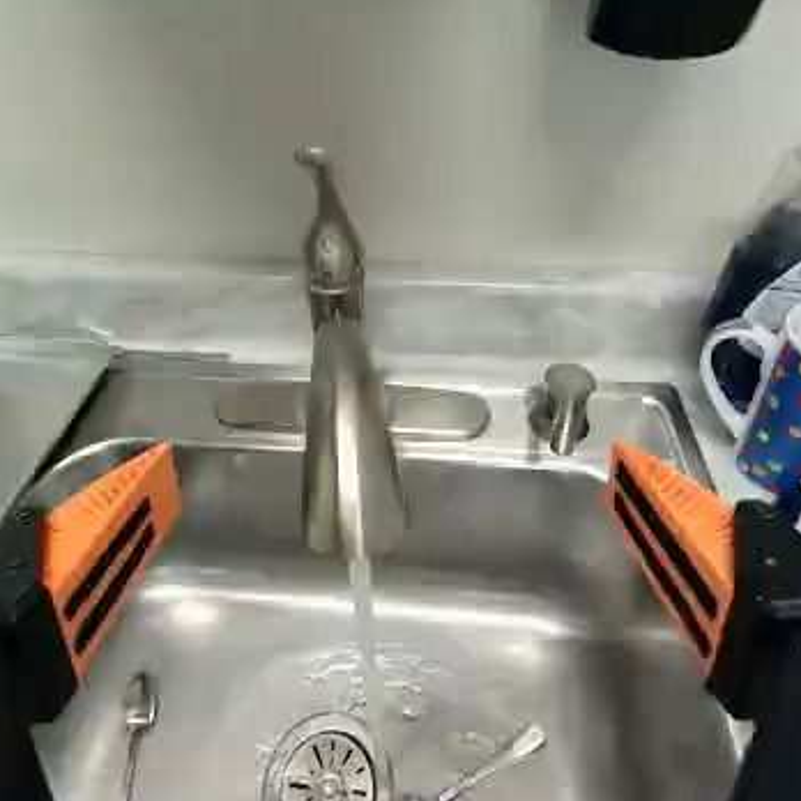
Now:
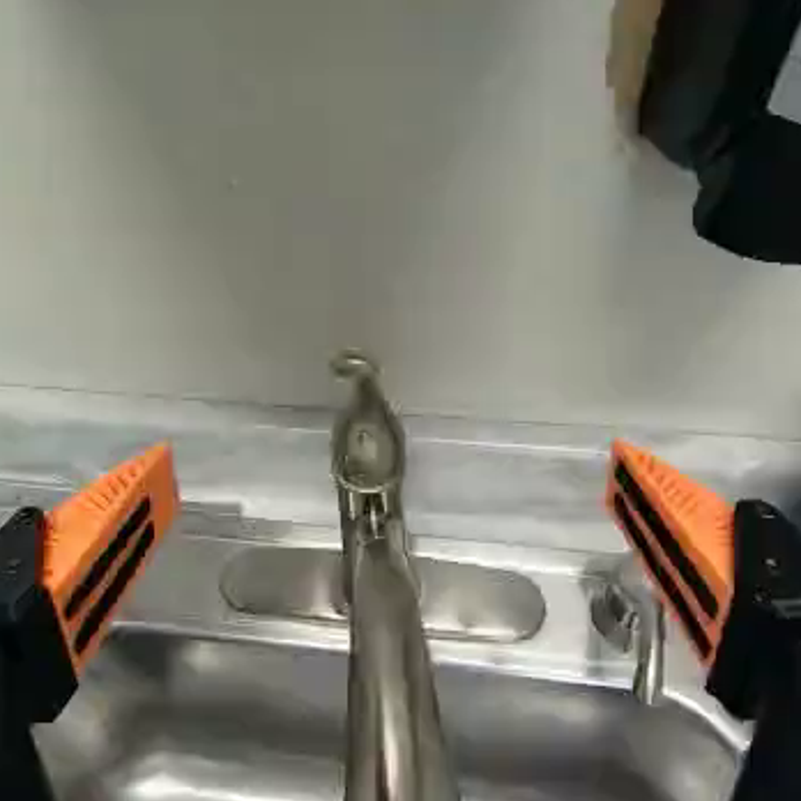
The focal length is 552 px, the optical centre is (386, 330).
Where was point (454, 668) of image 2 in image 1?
[413, 462]
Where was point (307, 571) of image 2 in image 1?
[289, 399]
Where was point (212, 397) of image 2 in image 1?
[199, 253]
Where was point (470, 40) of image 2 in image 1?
out of view
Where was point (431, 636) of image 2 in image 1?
[396, 439]
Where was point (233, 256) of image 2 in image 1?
[211, 107]
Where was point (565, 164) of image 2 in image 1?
[493, 4]
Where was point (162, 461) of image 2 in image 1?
moved
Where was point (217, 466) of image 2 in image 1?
[206, 318]
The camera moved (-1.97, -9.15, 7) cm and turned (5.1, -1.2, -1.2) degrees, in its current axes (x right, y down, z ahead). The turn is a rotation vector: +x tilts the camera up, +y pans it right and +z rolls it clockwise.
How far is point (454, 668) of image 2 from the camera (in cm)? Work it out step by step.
In image 1: (413, 462)
Lens distortion: small
With the camera's turn undone = (413, 462) rotated by (-5.1, 1.2, 1.2) degrees = (422, 516)
Disparity in y = 516 - 668 = -152 px
Pixels from centre = 516 - 330 = 186 px
Depth = (focal length · move down - pixels from centre · move ahead) / disparity = (552 · (-9.15) - 186 · 7) / (-152) = (-5050.8 - 1302) / (-152) = -6352.8 / (-152) = 41.8 cm
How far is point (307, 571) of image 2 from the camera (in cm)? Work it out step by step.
In image 1: (289, 399)
Lens distortion: small
With the camera's turn undone = (289, 399) rotated by (-5.1, 1.2, 1.2) degrees = (298, 447)
Disparity in y = 447 - 571 = -124 px
Pixels from centre = 447 - 330 = 117 px
Depth = (focal length · move down - pixels from centre · move ahead) / disparity = (552 · (-9.15) - 117 · 7) / (-124) = (-5050.8 - 819) / (-124) = -5869.8 / (-124) = 47.3 cm
